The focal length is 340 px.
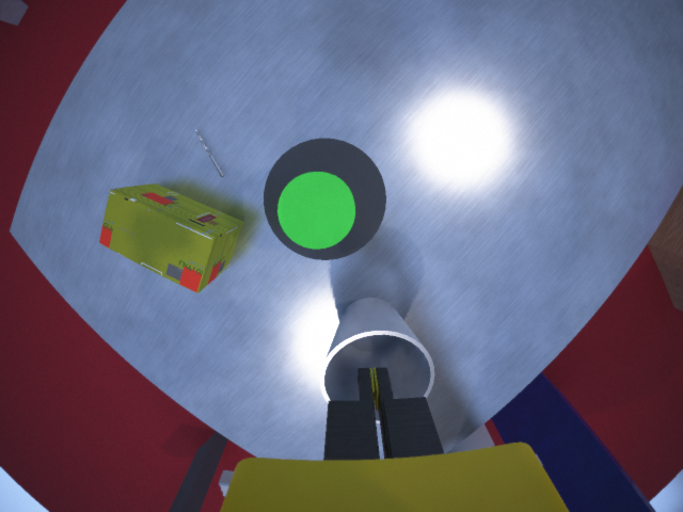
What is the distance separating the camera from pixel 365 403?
0.112 m

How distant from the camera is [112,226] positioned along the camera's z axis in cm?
22.3

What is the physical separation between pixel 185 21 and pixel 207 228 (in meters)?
0.208

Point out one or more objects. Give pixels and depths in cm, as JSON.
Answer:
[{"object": "cup", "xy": [375, 353], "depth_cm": 31.5}, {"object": "bottle", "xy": [324, 198], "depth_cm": 12.9}, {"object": "box", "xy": [170, 234], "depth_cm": 22.4}]

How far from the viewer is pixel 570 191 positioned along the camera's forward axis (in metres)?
0.282

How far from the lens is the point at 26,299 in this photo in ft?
4.382

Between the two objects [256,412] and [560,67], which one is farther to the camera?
[256,412]

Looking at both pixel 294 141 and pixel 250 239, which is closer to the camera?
pixel 294 141

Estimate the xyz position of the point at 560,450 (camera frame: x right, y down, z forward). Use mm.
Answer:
(724, 643, 842)

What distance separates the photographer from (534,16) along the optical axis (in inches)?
9.43

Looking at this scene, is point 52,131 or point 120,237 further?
point 52,131

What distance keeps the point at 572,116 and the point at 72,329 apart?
202.7cm

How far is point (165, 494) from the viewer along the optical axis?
65.45 inches

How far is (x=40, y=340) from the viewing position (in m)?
1.398

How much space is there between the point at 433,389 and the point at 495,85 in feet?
1.006

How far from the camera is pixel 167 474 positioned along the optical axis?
1.600m

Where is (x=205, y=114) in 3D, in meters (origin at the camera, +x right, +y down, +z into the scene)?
(-0.121, -0.126, 0.271)

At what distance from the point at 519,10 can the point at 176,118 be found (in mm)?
342
